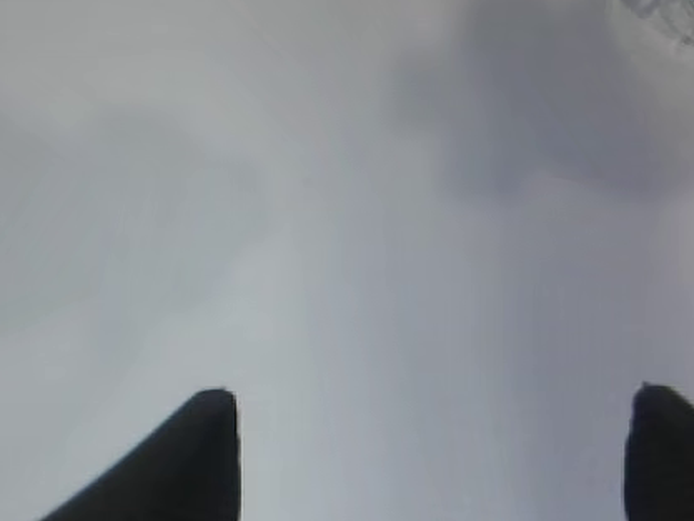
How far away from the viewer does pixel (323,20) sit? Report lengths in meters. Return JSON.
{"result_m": 0.253}
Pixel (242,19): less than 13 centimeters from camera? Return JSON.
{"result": false}
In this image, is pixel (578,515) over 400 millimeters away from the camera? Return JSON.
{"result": false}
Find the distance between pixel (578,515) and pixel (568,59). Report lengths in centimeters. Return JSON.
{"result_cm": 14.1}
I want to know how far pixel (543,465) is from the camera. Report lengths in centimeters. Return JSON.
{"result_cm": 25.0}
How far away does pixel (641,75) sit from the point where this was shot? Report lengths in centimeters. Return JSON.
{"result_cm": 25.0}
